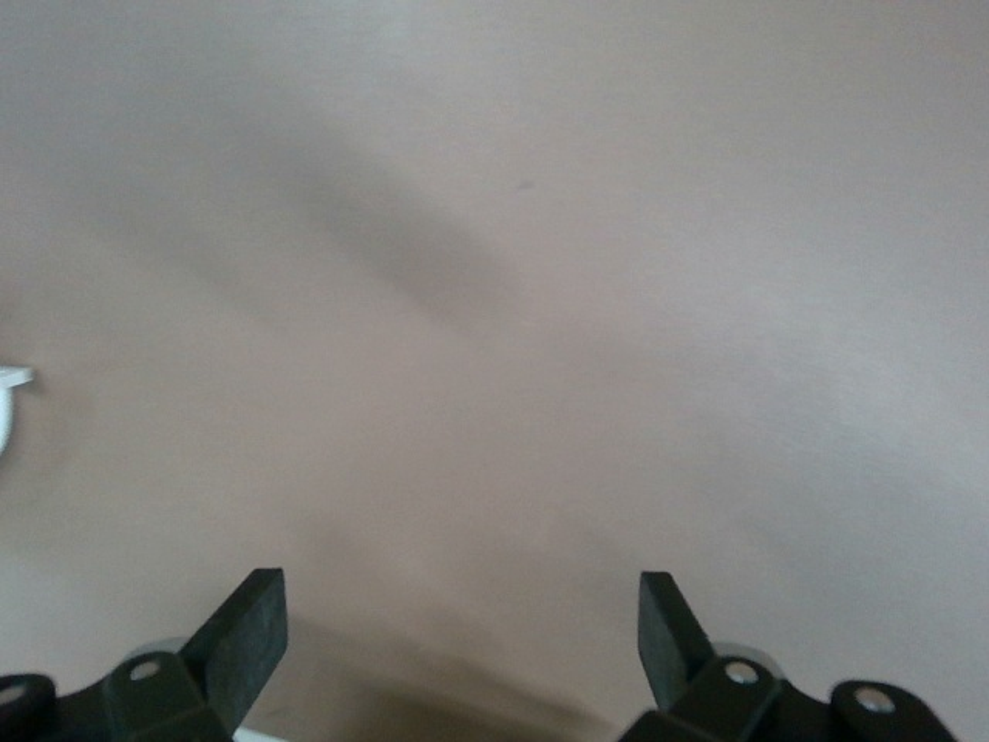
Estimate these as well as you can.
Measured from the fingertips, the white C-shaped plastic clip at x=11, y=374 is 32.6cm away.
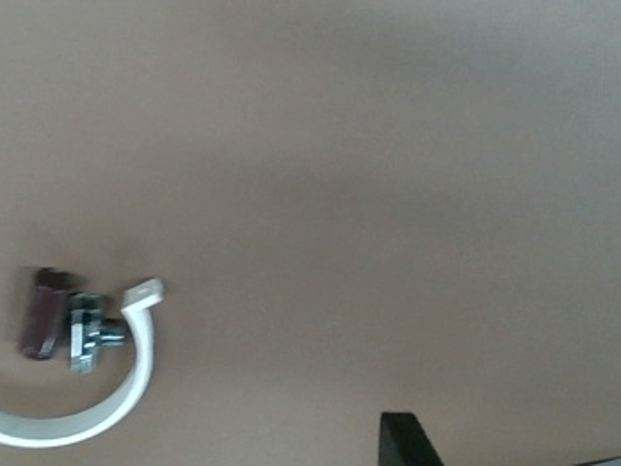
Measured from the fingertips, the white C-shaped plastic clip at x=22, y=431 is 41.3cm away.
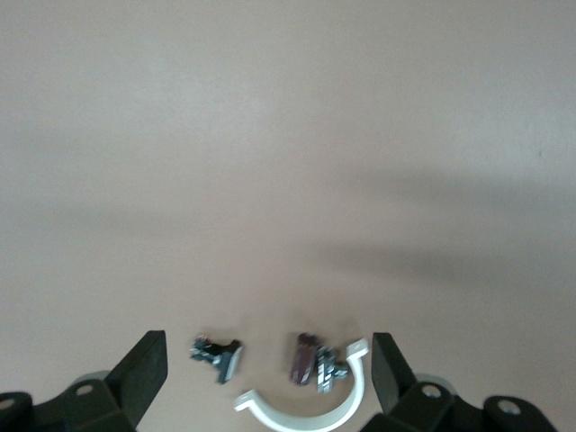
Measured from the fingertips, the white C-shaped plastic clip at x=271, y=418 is 38.1cm away.
